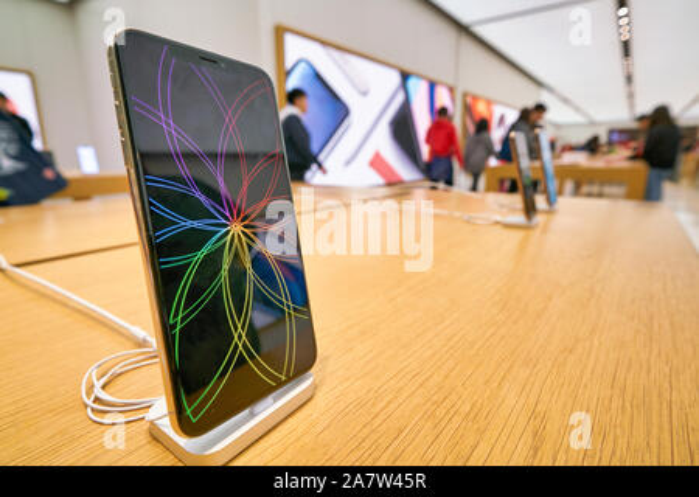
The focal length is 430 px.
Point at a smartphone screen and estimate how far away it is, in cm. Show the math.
Pixel: (215, 227)
Endpoints: (184, 47), (246, 407)
Size in the image = √((246 - 184)² + (407 - 47)²) = 365 px
Physical size ≈ 14.6 cm
Distance = focal length × physical size / size in the image = 430 × 14.6 / 365 = 17.2 cm
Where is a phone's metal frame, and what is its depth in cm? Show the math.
Pixel: (145, 218)
Endpoints: (129, 28), (198, 435)
Size in the image = √((198 - 129)² + (435 - 28)²) = 413 px
Physical size ≈ 15.3 cm
Distance = focal length × physical size / size in the image = 430 × 15.3 / 413 = 15.9 cm
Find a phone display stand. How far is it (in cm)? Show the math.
Pixel: (232, 427)
Endpoints: (165, 446), (312, 393)
Size in the image = √((312 - 165)² + (446 - 393)²) = 156 px
Physical size ≈ 6.1 cm
Distance = focal length × physical size / size in the image = 430 × 6.1 / 156 = 16.8 cm
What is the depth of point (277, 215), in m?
0.188
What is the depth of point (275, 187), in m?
0.189
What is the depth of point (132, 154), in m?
0.159
